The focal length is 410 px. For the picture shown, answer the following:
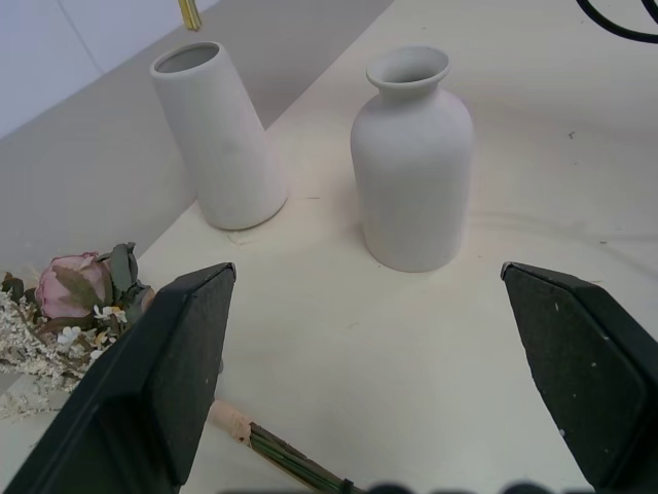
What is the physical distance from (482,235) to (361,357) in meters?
0.134

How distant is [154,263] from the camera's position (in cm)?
35.8

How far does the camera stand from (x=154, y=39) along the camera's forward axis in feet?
2.426

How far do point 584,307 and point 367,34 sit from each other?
0.610m

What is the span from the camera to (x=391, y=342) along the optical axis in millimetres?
267

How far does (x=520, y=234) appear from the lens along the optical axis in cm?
30.3

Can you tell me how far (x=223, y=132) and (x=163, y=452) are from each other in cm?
26.4

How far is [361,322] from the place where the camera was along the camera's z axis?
0.281 metres

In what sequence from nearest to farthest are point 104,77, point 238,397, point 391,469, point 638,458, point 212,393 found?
1. point 638,458
2. point 212,393
3. point 391,469
4. point 238,397
5. point 104,77

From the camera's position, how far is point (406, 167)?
0.755 ft

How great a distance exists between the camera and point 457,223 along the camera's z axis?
27.7 cm

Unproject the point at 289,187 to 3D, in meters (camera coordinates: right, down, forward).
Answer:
(-0.038, -0.058, 0.391)

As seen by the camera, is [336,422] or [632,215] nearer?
[336,422]

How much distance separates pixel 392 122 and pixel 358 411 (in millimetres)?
168

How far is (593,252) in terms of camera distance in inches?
11.02

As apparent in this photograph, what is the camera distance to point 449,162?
23.4 cm

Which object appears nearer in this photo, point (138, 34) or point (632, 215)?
point (632, 215)

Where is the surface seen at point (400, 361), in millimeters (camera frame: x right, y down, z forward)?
(45, 71, 257)

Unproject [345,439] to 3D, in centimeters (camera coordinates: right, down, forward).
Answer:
(0.9, 11.0, 23.2)

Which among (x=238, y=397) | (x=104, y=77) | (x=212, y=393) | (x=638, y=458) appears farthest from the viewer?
(x=104, y=77)

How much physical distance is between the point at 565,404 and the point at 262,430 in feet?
0.612

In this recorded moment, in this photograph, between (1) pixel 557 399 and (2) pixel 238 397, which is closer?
(1) pixel 557 399

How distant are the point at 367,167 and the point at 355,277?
0.314 ft
